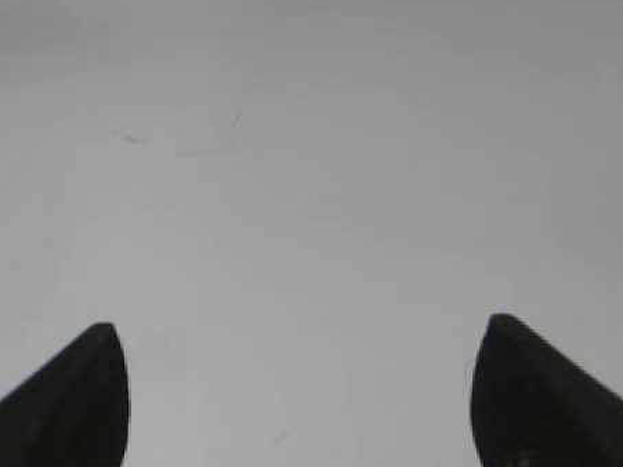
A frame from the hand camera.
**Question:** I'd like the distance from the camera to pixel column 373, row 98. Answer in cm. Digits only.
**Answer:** 46.9

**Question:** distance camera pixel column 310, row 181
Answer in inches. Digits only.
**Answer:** 16.6

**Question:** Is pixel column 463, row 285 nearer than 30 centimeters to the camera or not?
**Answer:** No

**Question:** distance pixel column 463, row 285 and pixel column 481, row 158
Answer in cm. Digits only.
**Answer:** 10.1

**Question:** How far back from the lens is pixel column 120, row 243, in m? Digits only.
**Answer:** 0.393

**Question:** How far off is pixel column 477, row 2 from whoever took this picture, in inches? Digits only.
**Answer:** 21.2

